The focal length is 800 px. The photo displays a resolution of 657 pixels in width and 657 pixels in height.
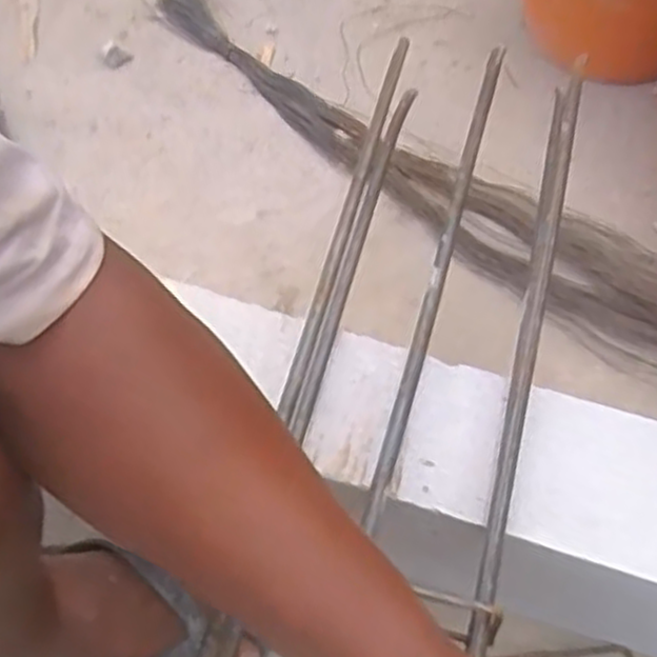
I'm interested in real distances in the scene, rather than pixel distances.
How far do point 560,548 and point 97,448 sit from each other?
304 mm

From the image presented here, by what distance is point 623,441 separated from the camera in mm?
518

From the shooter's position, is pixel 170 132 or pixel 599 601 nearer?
pixel 599 601

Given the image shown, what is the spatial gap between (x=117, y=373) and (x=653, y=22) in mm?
764

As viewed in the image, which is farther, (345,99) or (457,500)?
(345,99)

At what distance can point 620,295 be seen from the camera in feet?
2.625

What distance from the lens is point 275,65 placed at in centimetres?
104.2

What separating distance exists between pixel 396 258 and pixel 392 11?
16.05 inches

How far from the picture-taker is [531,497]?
506 millimetres

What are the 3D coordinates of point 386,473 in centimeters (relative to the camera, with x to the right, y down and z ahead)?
(3.3, 7.9, 45.1)

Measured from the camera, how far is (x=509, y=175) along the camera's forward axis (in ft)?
2.909

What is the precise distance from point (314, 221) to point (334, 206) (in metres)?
0.032

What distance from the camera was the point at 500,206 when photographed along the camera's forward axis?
868mm

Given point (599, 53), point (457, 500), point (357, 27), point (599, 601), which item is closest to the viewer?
point (457, 500)

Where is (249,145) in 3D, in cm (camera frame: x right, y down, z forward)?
(-9.4, -21.8, 95.1)

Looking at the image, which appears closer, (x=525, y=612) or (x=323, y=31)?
(x=525, y=612)

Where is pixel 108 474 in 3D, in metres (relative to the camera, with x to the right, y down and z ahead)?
(-0.080, 0.053, 0.307)

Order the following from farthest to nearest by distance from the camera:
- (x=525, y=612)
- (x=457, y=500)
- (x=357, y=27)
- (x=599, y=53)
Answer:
(x=357, y=27), (x=599, y=53), (x=525, y=612), (x=457, y=500)

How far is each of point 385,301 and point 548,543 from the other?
0.379 meters

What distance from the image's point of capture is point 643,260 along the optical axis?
31.84 inches

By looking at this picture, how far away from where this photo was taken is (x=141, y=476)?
0.305 meters

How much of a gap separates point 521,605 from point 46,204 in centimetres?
52.3

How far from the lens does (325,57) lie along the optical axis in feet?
3.404
